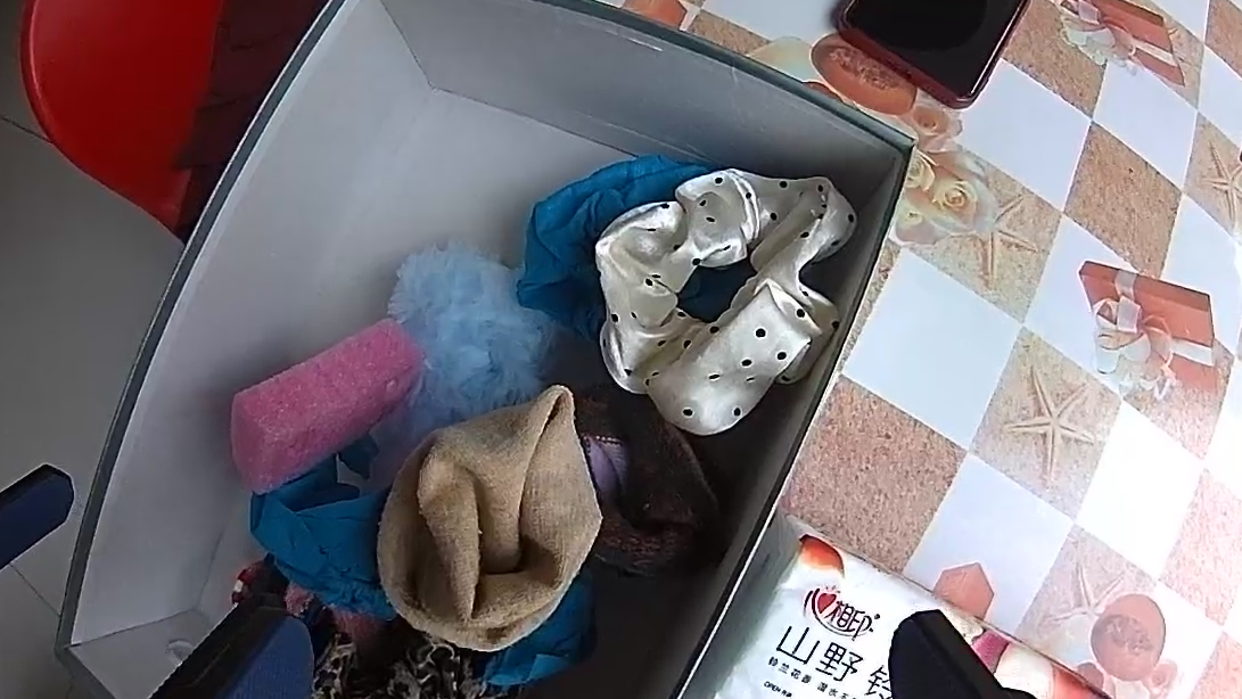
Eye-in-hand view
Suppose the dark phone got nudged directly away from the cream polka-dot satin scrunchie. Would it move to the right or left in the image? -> right
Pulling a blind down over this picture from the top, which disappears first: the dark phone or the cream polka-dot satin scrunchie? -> the dark phone
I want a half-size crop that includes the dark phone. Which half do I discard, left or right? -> left
